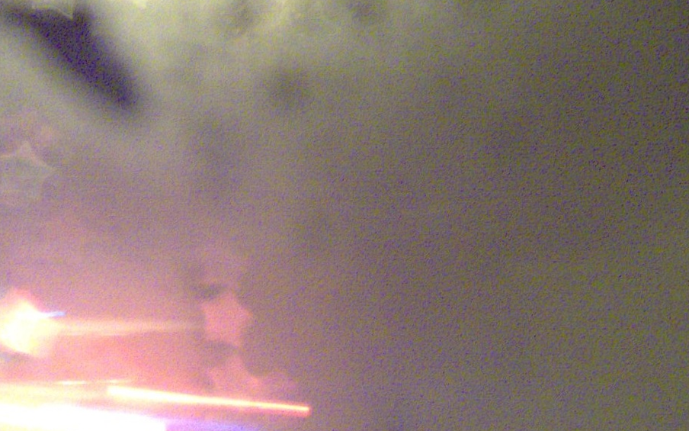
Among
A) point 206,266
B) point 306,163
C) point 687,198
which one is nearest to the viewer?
point 687,198

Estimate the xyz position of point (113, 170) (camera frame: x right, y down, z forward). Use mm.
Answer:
(-3150, -602, 10238)

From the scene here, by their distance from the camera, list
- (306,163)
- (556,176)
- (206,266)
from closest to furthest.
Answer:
(556,176), (306,163), (206,266)

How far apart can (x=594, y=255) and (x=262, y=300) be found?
3.77 m

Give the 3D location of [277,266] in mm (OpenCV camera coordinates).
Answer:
(-785, 575, 8734)

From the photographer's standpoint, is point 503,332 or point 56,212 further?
point 56,212

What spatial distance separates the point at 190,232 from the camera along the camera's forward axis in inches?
377

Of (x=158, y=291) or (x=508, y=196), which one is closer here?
(x=508, y=196)

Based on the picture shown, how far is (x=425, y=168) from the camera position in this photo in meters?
7.72

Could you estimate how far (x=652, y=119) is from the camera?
6.49 metres

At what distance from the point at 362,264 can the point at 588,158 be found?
246 cm

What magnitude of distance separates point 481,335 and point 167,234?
446 cm

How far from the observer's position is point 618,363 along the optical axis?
6405 mm

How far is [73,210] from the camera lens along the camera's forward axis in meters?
10.9

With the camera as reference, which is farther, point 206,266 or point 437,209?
point 206,266

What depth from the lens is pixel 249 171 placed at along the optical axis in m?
8.95

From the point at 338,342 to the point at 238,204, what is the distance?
6.80 ft

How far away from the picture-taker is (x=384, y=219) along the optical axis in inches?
313

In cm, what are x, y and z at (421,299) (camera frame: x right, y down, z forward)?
(75, 81, 759)

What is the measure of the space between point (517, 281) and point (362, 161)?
6.73ft

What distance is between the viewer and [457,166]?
24.6 ft

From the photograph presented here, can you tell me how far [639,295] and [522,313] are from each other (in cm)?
99

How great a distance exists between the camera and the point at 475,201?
7.35 m
